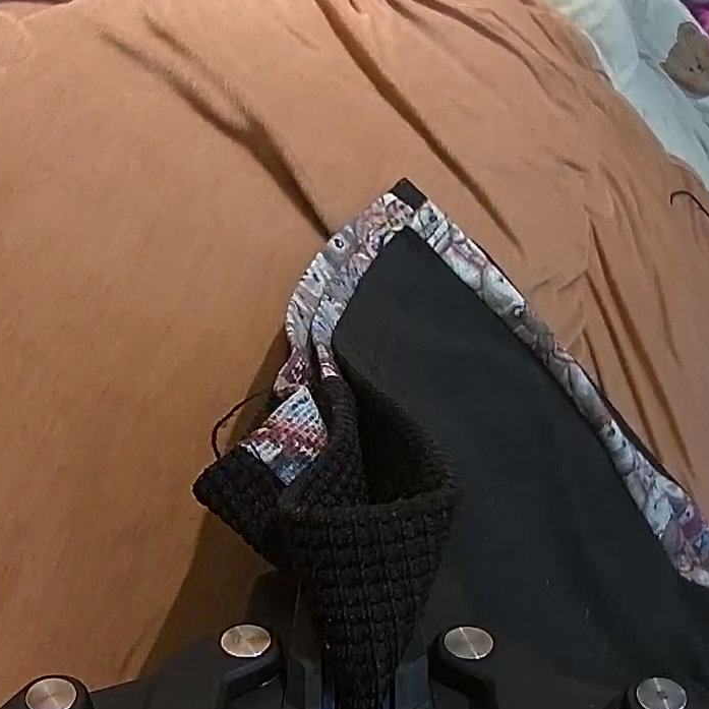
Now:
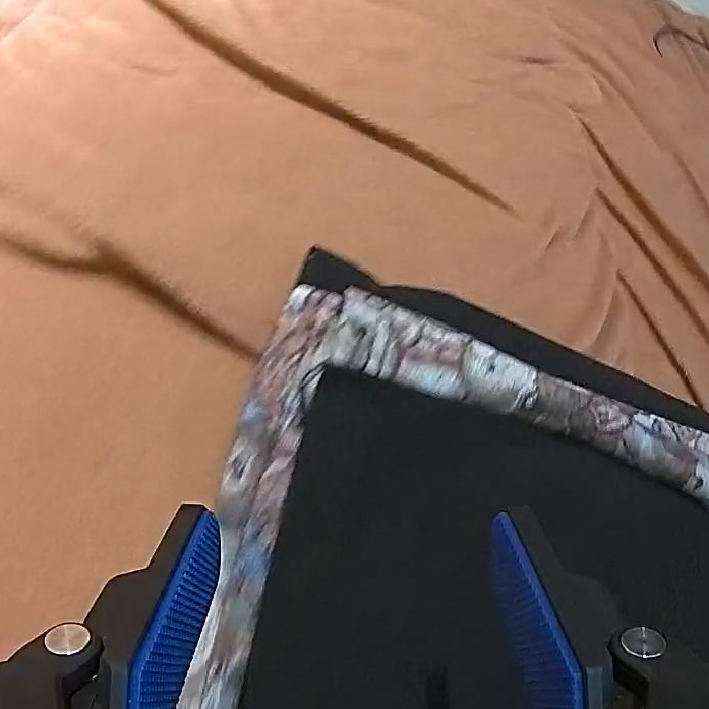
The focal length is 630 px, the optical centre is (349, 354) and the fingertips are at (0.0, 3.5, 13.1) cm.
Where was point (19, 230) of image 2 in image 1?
[195, 86]
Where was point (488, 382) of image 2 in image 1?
[495, 287]
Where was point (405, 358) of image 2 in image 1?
[451, 248]
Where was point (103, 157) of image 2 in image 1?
[256, 77]
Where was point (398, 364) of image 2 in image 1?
[446, 249]
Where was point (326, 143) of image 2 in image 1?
[408, 148]
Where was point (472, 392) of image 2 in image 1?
[484, 288]
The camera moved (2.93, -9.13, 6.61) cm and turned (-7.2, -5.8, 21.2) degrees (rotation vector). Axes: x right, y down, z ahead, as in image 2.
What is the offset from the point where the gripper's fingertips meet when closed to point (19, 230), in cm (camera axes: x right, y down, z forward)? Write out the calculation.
In image 1: (195, 86)
Lens distortion: significant, but it mostly cancels in the depth
With the camera's turn undone = (195, 86) rotated by (7.2, 5.8, -21.2) degrees = (150, 64)
Shift in y = 64 - 230 = -166 px
Pixels from centre = 64 - 354 = -290 px
Depth = (focal length × move down - pixels from centre × move ahead) / shift = (630 × (-9.13) - (-290) × 6.61) / (-166) = (-5751.9 - (-1916.9)) / (-166) = -3835 / (-166) = 23.1 cm
Right of the camera ≈ -13.6 cm
Down from the camera ≈ -5.1 cm
From the fingertips = (right, down, depth) - fingertips = (-13.6, -5.1, 23.1) - (0.0, 3.5, 13.1) = (-13.6, -8.6, 10.0) cm
Is that point where the fingertips would close? no
